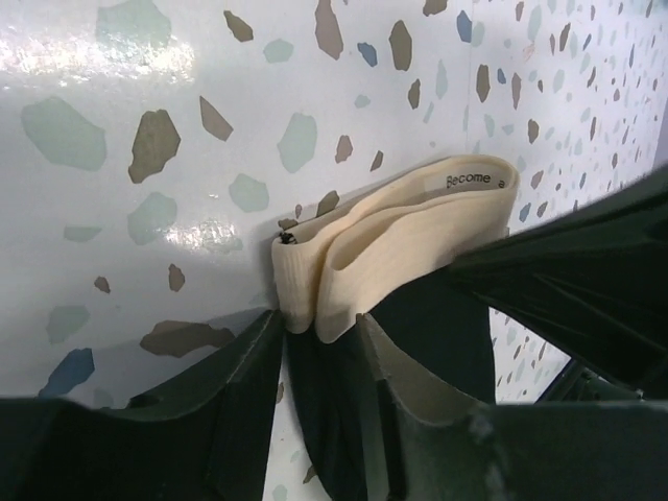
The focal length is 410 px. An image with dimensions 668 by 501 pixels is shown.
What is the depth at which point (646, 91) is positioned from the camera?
458mm

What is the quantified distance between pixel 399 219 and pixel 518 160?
0.154m

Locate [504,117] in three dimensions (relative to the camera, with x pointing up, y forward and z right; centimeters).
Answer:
(8.2, 24.2, 9.8)

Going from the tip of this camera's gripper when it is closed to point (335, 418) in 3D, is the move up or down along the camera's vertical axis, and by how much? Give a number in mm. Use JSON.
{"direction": "down", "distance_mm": 47}

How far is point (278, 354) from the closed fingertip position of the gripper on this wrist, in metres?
0.029

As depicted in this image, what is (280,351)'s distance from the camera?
13.1 centimetres

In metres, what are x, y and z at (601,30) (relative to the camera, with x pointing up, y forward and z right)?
(0.177, 0.320, 0.208)

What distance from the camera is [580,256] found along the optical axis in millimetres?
141

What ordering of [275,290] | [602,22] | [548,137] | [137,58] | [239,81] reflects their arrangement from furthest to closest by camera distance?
[602,22]
[548,137]
[275,290]
[239,81]
[137,58]

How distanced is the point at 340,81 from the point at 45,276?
112 millimetres

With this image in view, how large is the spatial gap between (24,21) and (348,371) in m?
0.146

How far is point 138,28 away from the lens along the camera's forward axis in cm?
10.1

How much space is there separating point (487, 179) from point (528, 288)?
6.2cm

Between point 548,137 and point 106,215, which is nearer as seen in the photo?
point 106,215

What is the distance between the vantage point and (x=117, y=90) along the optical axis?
3.98 inches

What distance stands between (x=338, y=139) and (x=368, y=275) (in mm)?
53

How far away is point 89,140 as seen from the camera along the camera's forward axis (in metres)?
0.099

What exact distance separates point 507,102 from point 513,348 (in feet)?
0.654

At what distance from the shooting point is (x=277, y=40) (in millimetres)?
128

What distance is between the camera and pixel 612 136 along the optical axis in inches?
15.90

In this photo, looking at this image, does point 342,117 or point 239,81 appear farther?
point 342,117

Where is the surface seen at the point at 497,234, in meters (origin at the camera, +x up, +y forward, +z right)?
(0.009, 0.196, 0.076)

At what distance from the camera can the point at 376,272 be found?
0.156 metres

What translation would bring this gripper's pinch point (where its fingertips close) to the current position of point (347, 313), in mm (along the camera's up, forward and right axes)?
(2, 4, 11)

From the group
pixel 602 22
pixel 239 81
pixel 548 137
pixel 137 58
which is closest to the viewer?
pixel 137 58

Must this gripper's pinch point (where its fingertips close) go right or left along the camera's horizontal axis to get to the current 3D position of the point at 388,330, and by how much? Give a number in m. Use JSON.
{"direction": "right", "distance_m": 0.031}

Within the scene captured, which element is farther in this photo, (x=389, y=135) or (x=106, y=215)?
(x=389, y=135)
